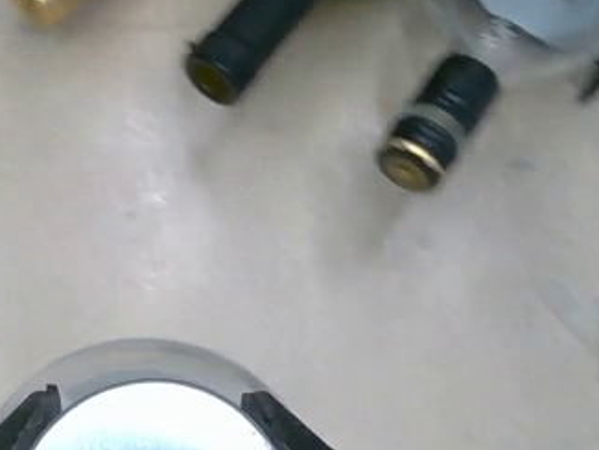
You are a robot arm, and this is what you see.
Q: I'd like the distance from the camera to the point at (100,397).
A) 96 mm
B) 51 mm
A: A
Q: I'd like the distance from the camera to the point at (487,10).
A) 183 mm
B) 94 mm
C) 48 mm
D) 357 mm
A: D
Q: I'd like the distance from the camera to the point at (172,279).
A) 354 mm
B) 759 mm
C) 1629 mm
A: A
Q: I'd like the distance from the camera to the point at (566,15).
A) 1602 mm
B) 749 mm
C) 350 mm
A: C
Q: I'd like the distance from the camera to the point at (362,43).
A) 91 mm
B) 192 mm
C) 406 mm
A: C
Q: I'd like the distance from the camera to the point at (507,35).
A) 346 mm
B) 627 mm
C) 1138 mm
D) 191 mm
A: A
